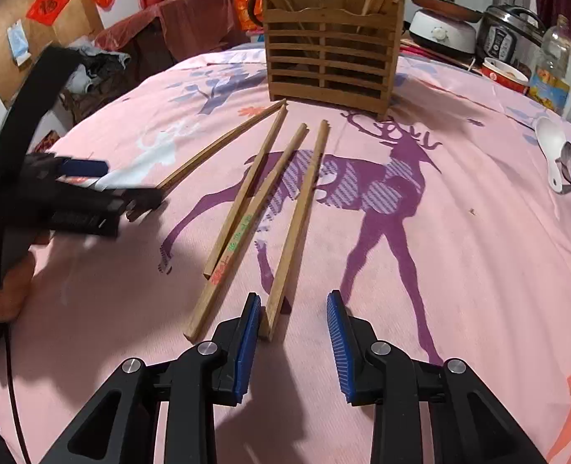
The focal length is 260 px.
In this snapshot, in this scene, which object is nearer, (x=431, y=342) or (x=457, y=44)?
(x=431, y=342)

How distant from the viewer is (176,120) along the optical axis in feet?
0.880

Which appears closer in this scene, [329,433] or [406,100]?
[329,433]

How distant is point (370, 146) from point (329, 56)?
0.115 m

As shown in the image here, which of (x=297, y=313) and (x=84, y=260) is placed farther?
(x=84, y=260)

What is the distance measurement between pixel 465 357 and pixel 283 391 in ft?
0.297

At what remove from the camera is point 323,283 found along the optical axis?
13.1cm

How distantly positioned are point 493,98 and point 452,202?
363mm

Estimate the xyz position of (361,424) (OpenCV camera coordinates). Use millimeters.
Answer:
(32, 83, 83)

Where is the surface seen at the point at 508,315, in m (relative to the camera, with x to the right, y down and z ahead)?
(0.127, 0.047, 0.098)

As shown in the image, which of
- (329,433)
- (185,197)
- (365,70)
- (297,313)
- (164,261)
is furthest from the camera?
(365,70)

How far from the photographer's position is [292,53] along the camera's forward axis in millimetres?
234

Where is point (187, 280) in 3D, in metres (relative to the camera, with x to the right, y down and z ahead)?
(-0.057, 0.028, 0.138)

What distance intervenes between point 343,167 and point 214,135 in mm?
132

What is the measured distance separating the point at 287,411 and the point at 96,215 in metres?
0.150

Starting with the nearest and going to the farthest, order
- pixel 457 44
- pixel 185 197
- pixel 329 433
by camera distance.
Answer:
pixel 329 433
pixel 185 197
pixel 457 44

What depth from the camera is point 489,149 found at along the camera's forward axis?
0.646 feet

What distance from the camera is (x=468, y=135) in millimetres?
214

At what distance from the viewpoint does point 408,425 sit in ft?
0.133

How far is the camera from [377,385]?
0.059m

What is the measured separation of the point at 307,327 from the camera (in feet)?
0.383

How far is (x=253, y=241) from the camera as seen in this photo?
0.152m

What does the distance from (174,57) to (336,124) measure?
1710 millimetres
